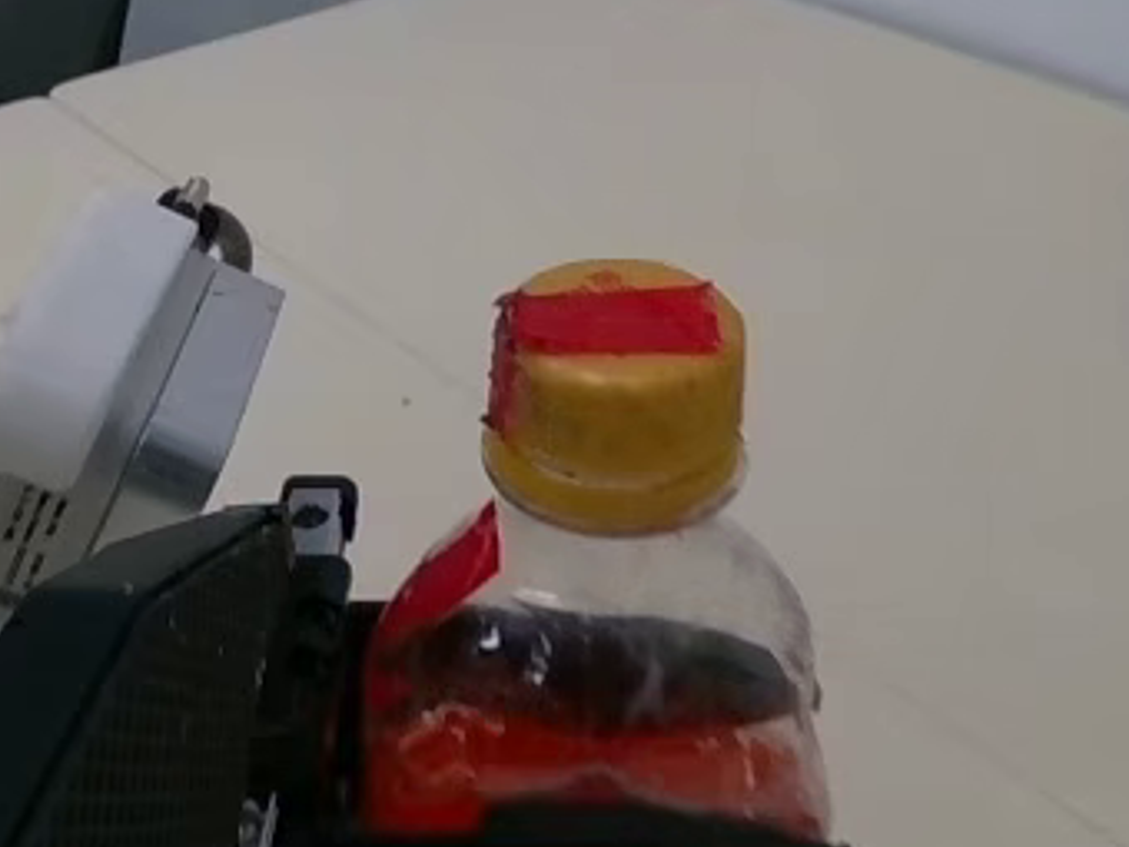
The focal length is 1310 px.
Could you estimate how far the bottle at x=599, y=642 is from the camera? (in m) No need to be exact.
The depth is 0.17 m.

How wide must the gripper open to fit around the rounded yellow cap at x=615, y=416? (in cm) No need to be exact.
Looks like 3 cm.

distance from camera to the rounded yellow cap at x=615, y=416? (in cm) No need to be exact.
It's roughly 15 cm from the lens.

